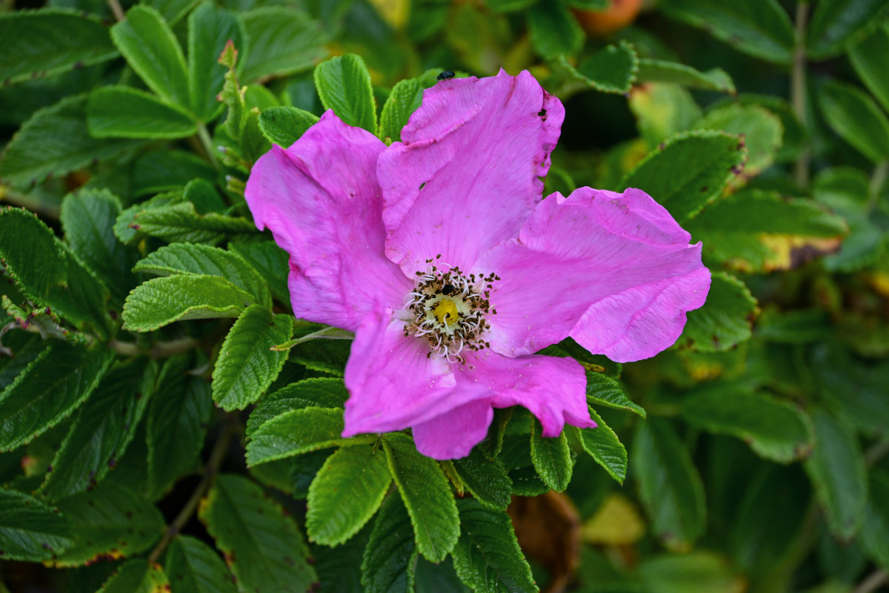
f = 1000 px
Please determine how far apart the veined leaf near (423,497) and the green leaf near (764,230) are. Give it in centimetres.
11.1
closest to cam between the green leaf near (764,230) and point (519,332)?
point (519,332)
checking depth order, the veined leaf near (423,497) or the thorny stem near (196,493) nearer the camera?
veined leaf
